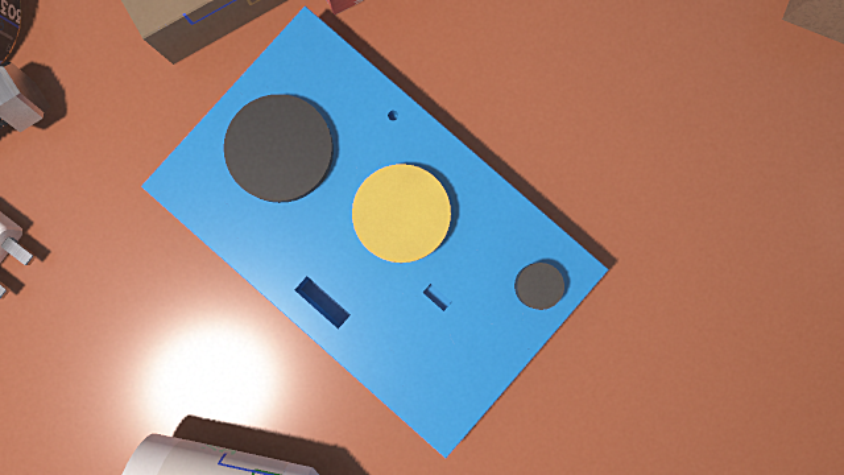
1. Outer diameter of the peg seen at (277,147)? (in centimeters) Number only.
5.4
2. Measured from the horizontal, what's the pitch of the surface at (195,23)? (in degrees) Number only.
90
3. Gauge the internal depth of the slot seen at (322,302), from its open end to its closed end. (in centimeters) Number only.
1.8
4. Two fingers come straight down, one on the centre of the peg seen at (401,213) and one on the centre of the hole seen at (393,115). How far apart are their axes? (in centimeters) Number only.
5.1
